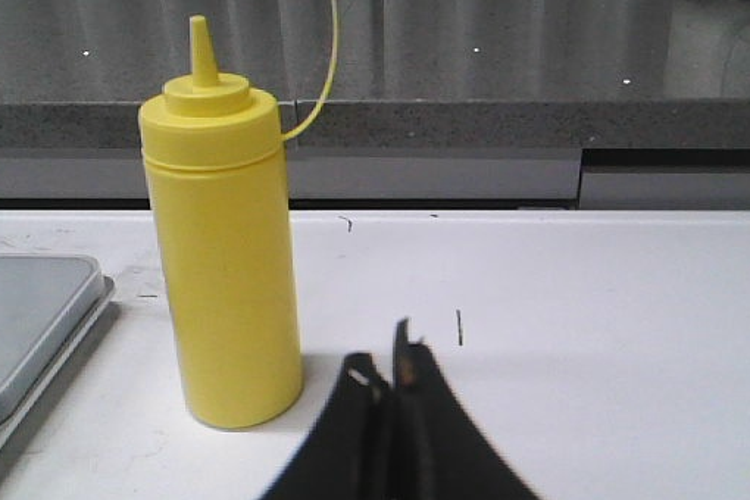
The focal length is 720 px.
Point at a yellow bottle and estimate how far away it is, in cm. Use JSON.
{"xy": [212, 138], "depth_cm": 30.4}
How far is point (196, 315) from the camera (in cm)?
34.0
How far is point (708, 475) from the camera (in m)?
0.336
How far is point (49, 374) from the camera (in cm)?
38.4
